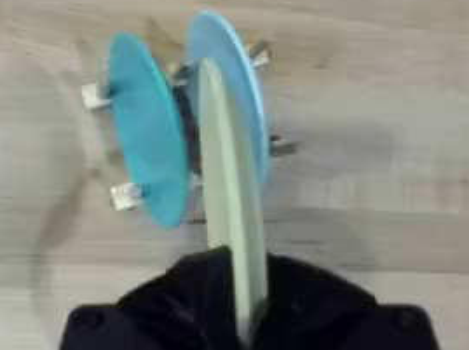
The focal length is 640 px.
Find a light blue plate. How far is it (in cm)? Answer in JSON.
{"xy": [143, 108], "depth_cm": 36.2}
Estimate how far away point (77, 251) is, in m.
0.425
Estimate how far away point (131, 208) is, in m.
0.425
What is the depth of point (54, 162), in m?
0.419
